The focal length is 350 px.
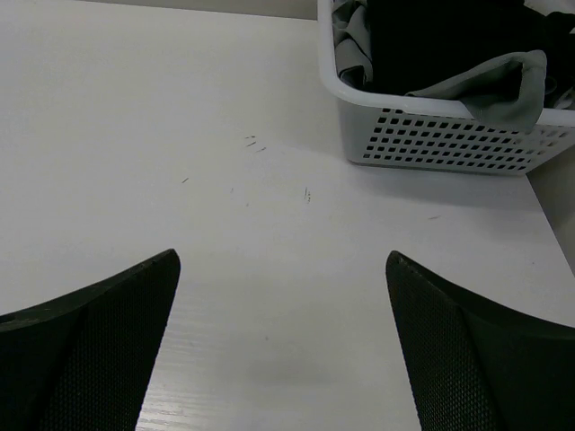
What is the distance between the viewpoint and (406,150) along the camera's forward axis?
328 mm

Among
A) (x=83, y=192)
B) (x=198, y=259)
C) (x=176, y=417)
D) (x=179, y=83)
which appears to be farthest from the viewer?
(x=179, y=83)

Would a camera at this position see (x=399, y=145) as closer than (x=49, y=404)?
No

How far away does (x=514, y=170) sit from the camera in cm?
35.4

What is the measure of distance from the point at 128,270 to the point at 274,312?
16.2 cm

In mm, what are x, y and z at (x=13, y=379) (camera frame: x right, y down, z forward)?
(-51, 30, 63)

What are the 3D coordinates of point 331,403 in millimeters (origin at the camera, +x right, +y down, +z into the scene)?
(23, 125, 229)

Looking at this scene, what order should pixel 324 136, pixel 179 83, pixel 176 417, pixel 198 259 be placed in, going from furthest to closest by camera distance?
pixel 179 83, pixel 324 136, pixel 198 259, pixel 176 417

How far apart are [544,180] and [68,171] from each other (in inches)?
19.34

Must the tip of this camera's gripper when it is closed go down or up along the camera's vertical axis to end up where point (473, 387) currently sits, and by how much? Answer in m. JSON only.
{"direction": "down", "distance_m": 0.019}

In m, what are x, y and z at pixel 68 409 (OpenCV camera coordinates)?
(-0.051, 0.044, 0.078)

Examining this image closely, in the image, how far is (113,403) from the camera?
97 mm

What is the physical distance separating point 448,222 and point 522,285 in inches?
3.08

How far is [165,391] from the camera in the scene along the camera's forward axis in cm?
22.7

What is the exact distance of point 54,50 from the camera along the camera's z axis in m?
0.46

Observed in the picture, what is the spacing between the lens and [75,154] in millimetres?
346

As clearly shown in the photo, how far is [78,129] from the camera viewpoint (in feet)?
1.20

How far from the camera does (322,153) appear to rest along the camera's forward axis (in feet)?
1.20

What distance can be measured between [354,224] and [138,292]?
23.0cm

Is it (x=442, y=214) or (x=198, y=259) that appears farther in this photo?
(x=442, y=214)

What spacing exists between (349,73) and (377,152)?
0.08m

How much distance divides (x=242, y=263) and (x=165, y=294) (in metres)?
0.15

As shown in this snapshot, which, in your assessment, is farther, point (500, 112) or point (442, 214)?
point (442, 214)

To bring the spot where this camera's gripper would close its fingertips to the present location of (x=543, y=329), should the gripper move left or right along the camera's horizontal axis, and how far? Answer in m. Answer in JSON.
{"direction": "right", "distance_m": 0.055}

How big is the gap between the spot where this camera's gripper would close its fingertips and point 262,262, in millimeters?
142

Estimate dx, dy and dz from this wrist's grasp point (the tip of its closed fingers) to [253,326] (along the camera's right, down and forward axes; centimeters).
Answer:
(-2.5, 6.4, 10.7)

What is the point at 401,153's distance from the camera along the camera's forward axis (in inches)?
13.09
